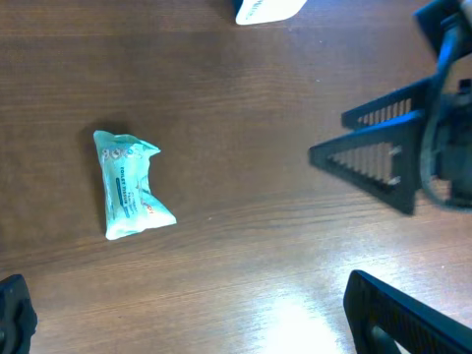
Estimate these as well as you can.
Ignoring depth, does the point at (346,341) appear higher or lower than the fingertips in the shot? In the shot, the point at (346,341) appears lower than the fingertips.
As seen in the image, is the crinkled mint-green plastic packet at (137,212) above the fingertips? Yes.
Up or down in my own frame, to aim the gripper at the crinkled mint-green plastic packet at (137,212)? Move the gripper down.
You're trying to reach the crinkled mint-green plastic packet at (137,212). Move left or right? From what I can see, left.
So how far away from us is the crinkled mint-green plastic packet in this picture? 35.5 cm.
